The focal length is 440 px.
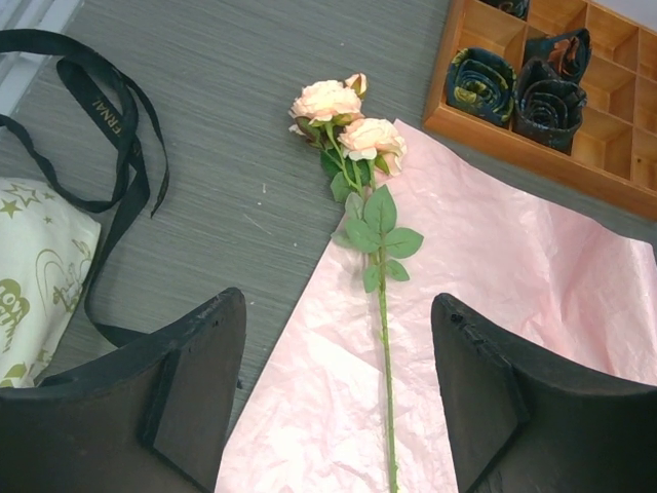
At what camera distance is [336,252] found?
1.496ft

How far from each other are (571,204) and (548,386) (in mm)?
550

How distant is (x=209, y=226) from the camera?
0.437 metres

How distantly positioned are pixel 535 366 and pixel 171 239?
0.393m

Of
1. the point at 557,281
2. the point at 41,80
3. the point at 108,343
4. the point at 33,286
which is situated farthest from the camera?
the point at 557,281

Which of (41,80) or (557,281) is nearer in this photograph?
(41,80)

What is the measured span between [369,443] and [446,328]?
0.326 m

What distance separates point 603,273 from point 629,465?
44.9 cm

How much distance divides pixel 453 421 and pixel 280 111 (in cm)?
42.7

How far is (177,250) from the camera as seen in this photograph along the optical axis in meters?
0.424

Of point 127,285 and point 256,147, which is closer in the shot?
point 127,285

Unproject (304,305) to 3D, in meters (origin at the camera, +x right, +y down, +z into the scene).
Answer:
(-0.023, 0.058, 0.434)

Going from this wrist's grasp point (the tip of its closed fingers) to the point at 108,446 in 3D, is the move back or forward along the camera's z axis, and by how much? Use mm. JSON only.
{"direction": "back", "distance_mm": 85}

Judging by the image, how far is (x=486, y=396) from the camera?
91 millimetres

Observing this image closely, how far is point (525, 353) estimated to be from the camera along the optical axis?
8.9 centimetres

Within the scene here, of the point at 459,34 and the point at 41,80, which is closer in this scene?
the point at 41,80

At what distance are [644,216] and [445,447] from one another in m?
0.401

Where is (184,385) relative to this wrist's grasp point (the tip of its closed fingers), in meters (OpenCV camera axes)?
(-0.033, 0.010, -0.055)

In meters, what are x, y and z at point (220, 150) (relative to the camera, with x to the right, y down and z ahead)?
(-0.111, -0.099, 0.460)

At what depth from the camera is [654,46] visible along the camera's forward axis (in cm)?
60.3

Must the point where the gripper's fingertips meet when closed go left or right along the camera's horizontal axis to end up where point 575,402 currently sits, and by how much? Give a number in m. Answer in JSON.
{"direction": "right", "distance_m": 0.029}

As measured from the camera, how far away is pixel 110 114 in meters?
0.443

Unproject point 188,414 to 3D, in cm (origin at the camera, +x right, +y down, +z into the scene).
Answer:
(-3.0, 3.6, 9.6)

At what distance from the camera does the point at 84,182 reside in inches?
16.62

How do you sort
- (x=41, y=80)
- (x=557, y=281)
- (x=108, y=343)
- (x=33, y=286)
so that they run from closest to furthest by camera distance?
(x=33, y=286)
(x=108, y=343)
(x=41, y=80)
(x=557, y=281)

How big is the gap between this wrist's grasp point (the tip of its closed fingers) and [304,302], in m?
0.289

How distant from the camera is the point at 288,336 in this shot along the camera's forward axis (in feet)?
1.383
